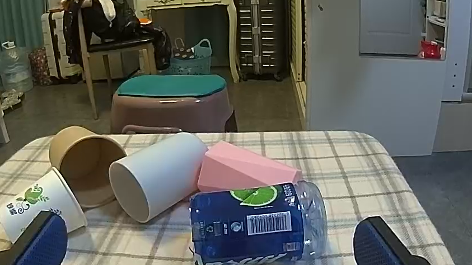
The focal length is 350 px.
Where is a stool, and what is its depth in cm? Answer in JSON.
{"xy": [145, 102], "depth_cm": 87.6}
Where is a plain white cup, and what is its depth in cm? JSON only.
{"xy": [154, 178], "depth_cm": 33.3}
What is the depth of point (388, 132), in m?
1.32
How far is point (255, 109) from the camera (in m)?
2.01
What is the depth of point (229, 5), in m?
2.31
